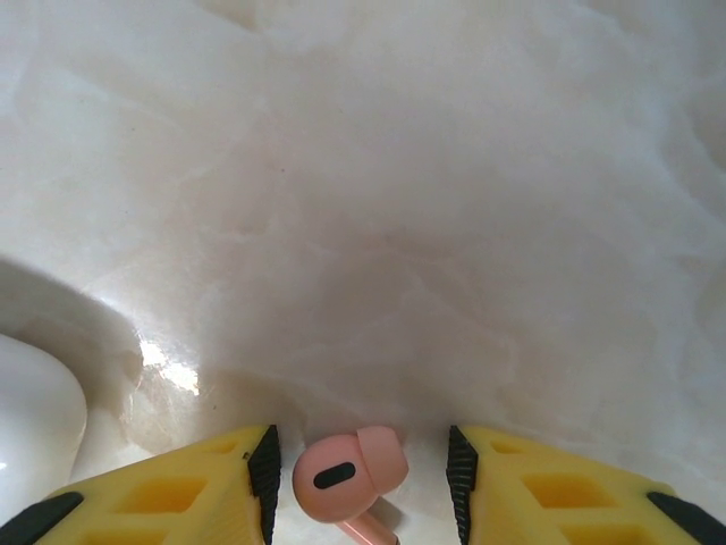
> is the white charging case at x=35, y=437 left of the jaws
yep
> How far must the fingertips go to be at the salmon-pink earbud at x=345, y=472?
About 0.9 cm.
